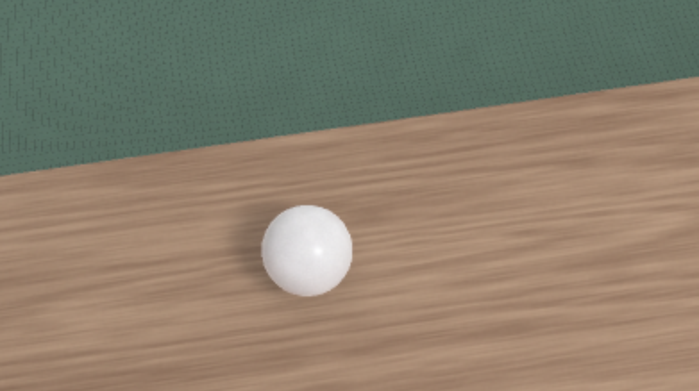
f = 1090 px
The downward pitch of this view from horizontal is 62 degrees.
